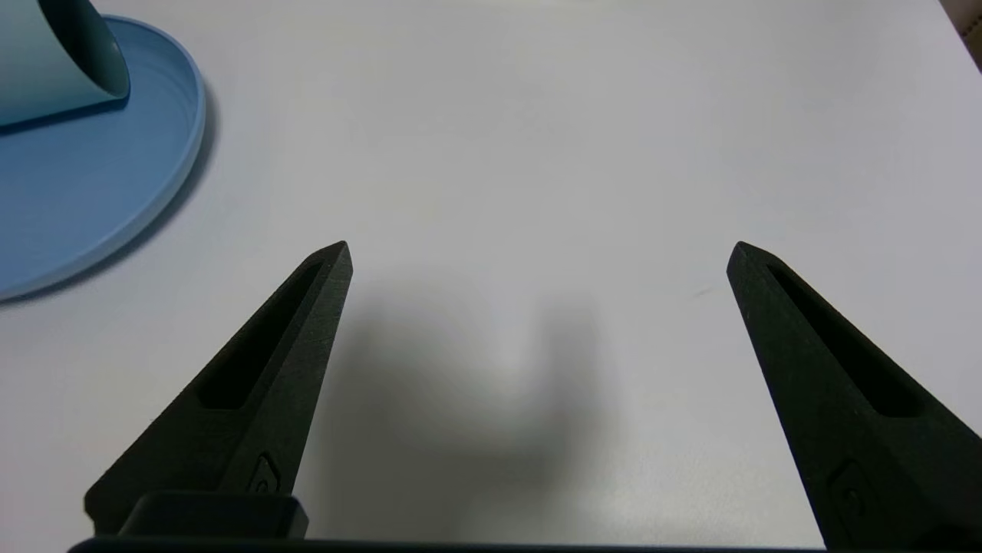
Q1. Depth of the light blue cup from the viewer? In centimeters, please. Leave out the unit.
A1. 26.1

